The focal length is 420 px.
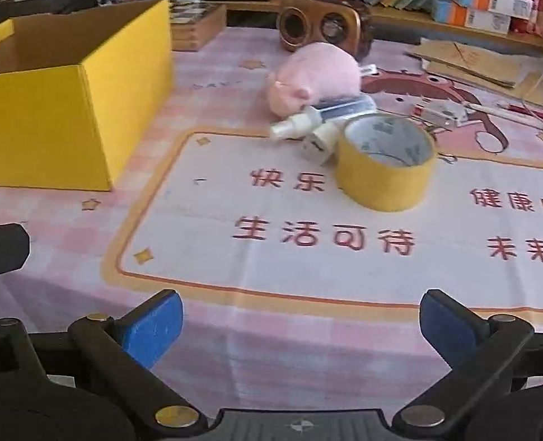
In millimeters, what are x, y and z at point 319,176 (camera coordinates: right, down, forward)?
(42, -39, 366)

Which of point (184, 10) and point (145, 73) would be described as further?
point (184, 10)

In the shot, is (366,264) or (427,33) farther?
(427,33)

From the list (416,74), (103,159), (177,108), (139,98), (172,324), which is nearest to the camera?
(172,324)

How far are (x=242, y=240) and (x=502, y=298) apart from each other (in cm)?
19.5

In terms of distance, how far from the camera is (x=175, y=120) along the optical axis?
1.448 feet

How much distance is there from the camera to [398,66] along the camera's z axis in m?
0.569

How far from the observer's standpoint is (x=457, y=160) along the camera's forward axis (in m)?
0.385

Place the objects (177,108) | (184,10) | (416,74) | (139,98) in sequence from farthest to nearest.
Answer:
(184,10)
(416,74)
(177,108)
(139,98)

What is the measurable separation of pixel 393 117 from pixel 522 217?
151 millimetres

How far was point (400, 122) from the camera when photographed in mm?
362

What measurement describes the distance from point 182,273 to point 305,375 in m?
0.108

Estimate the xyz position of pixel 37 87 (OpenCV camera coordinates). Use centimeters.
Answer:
(-18.6, -10.1, 28.0)

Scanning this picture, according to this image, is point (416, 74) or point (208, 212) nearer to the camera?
point (208, 212)

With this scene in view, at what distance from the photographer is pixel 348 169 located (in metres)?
0.336

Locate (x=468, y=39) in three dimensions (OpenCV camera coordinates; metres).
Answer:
(0.357, -0.328, 0.651)

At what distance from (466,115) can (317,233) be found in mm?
284

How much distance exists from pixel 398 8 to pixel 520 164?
468 millimetres

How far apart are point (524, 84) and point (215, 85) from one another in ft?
1.498

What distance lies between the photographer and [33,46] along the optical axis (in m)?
0.463

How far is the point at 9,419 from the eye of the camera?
5.1 centimetres

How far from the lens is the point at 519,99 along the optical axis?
1.640 ft

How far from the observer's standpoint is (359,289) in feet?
0.900
